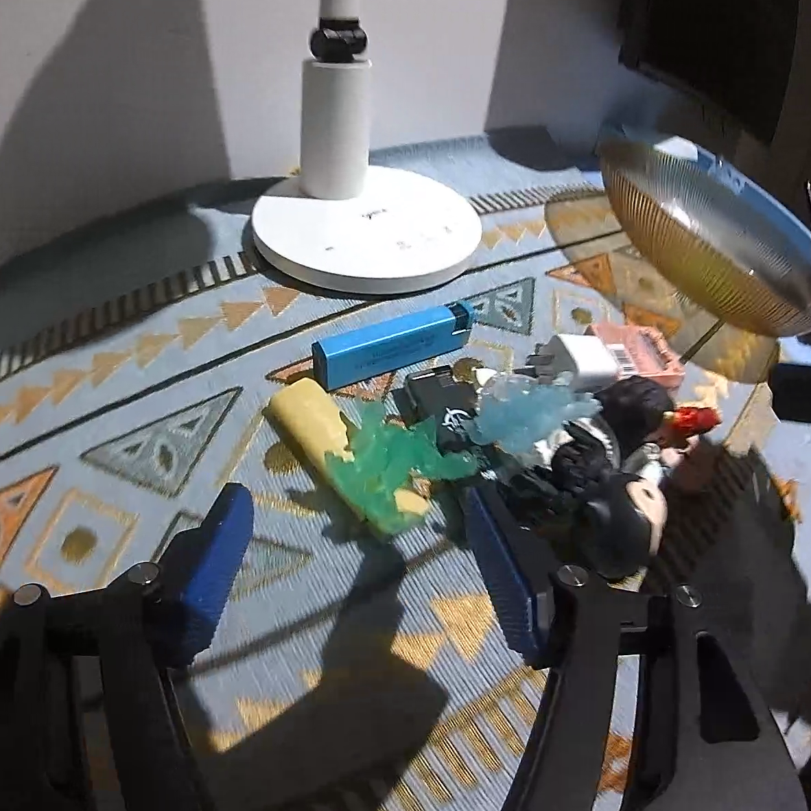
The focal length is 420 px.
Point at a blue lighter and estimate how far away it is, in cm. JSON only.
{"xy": [396, 344], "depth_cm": 18.7}
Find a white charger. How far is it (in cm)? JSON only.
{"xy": [581, 357], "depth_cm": 17.6}
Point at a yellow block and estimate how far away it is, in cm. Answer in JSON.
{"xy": [313, 426], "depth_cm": 16.7}
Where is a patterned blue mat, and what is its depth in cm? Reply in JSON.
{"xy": [87, 474], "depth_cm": 15.8}
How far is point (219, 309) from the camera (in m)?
0.23
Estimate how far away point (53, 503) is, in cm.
14.7
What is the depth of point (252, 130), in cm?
27.8
